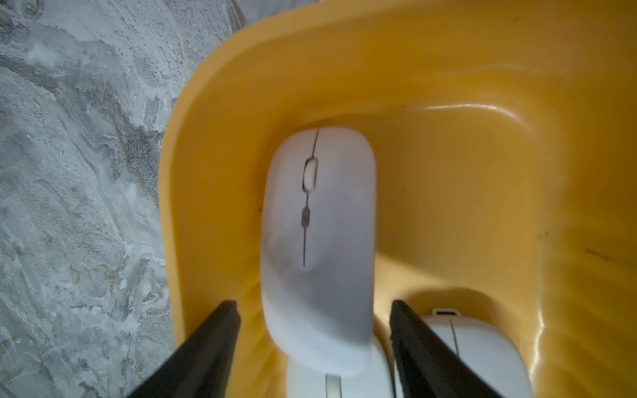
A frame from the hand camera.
Query: Hey, is the yellow tub at (179, 165) within 18 cm of your fingertips right now? (yes/no)
Result: Yes.
